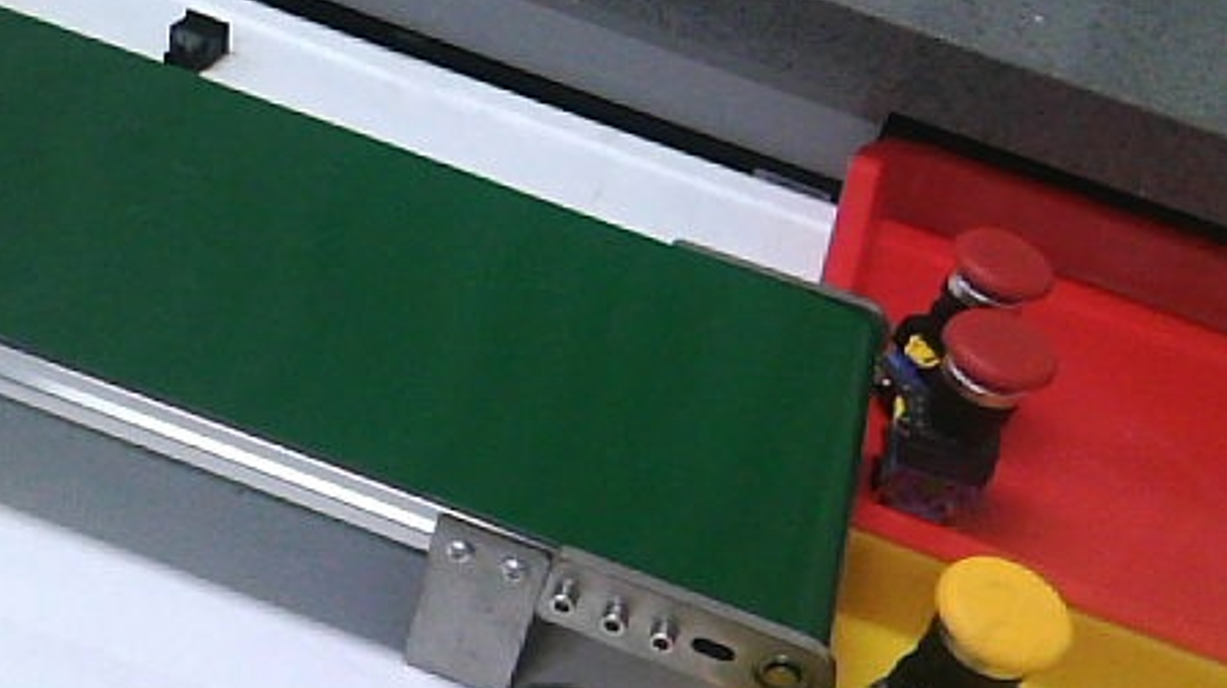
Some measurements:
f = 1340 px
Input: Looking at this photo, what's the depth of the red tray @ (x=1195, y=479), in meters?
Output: 0.54
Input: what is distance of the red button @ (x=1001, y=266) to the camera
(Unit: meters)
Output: 0.48
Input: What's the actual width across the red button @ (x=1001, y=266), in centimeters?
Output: 4
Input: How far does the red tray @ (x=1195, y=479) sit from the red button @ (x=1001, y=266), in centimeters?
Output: 14
